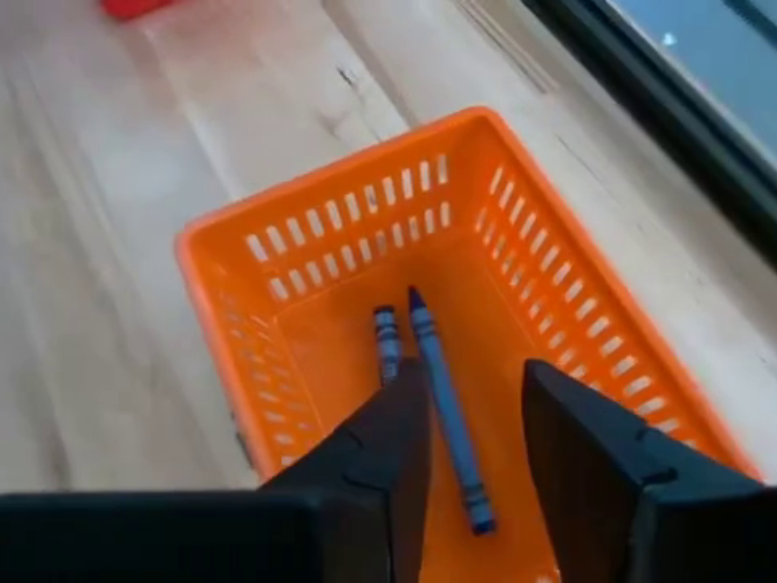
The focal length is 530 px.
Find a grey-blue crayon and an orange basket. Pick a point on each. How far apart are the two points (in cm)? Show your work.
Grey-blue crayon: pixel (450, 415), depth ≈ 18.8 cm
Orange basket: pixel (436, 212), depth ≈ 20.2 cm
Gap across the image ≈ 7.5 cm
Depth gap = 20.2 - 18.8 = 1.4 cm
Distance = √(gap across the image² + depth gap²) = √(7.5² + 1.4²) = 7.6 cm
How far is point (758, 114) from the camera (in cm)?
26.1
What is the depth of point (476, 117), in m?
0.176
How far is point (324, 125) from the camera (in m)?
0.247
